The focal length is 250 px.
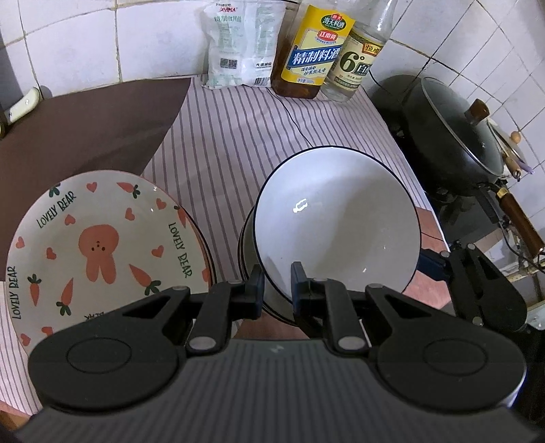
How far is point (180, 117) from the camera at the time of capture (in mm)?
300

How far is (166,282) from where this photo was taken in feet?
0.641

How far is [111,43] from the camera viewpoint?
0.240 metres

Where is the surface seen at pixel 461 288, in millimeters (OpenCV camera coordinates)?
(124, 50, 134)

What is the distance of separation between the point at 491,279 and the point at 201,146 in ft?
1.049

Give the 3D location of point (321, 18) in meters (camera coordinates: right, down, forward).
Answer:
(0.057, -0.249, 0.254)

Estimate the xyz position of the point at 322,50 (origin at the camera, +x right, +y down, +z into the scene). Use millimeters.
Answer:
(63, -227, 303)

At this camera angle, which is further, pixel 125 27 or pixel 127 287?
pixel 125 27

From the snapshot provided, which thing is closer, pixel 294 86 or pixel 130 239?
pixel 130 239

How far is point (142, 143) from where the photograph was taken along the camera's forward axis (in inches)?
10.57

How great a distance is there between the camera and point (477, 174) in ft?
1.102

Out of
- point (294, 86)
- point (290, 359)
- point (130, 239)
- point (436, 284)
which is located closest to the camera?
point (290, 359)

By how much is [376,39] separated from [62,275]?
48.4cm

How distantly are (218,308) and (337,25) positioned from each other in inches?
13.89

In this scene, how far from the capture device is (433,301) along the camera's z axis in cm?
29.5

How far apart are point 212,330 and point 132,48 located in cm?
38.3

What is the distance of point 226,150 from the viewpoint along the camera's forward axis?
0.298 metres

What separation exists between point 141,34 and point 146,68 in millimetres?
62

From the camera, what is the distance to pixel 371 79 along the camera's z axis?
1.531 ft

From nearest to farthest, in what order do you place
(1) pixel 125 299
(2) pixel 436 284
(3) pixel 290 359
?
1. (3) pixel 290 359
2. (1) pixel 125 299
3. (2) pixel 436 284

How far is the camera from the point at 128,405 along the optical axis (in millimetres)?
35

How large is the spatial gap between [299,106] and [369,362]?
14.72 inches
